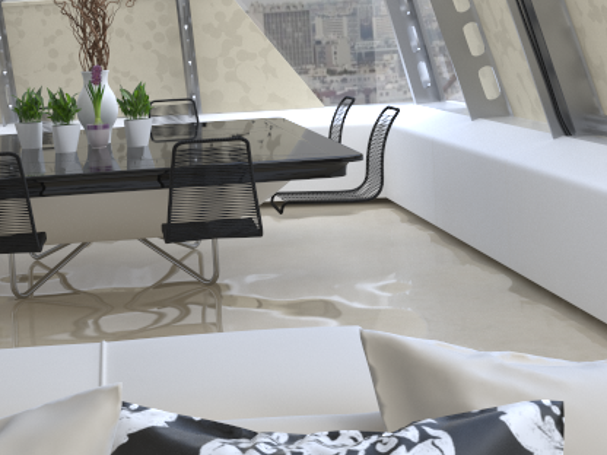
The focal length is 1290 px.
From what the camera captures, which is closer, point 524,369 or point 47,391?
point 524,369

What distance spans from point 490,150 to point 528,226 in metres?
0.76

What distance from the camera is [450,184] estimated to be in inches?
314

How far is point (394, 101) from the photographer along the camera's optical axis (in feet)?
34.0

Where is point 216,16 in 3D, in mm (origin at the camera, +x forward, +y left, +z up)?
(10100, 682, 1662)

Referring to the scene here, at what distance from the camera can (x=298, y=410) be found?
6.20 feet

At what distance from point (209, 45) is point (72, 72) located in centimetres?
117

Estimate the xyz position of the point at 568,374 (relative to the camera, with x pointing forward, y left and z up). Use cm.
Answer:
(169, -33, -18)

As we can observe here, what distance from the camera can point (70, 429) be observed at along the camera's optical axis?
1.49 metres

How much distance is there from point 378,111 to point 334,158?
13.1 ft

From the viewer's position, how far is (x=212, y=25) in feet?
33.3

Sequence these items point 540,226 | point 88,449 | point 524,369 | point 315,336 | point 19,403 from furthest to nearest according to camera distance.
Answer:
1. point 540,226
2. point 315,336
3. point 19,403
4. point 524,369
5. point 88,449

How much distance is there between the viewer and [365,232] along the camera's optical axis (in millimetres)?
8654

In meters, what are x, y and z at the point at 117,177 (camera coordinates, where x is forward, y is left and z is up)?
(5.97, 0.86, 0.23)

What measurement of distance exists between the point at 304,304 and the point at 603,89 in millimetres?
1845

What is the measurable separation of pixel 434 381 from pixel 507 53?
6.45 metres

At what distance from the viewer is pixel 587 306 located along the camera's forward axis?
583 cm

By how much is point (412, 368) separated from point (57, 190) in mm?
4506

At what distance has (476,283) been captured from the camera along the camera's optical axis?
6839 mm

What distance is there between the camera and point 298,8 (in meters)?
10.1

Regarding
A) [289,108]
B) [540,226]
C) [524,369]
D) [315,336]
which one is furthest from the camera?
[289,108]

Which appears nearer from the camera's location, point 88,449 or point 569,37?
point 88,449
